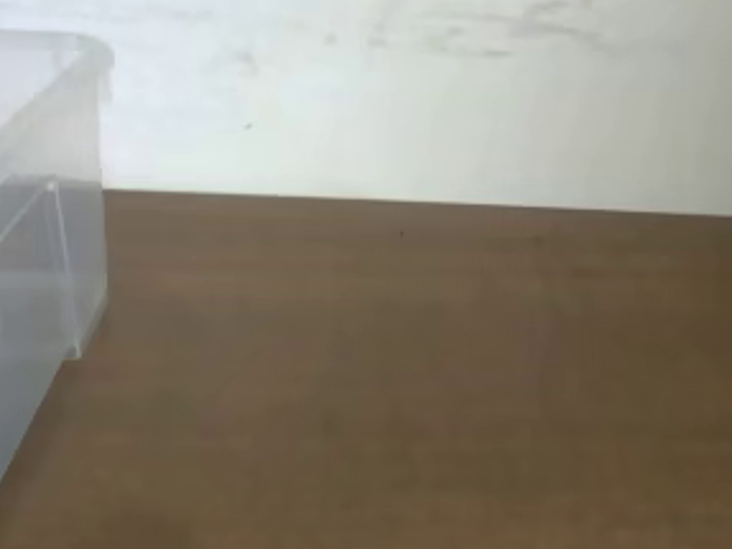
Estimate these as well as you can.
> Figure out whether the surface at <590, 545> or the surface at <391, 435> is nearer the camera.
The surface at <590, 545>
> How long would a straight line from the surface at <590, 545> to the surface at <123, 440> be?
208 millimeters
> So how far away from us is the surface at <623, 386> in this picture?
415 millimeters
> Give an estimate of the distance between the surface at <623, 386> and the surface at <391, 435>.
126 millimeters
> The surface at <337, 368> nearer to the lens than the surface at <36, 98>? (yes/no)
No
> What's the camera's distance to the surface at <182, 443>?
383 millimeters
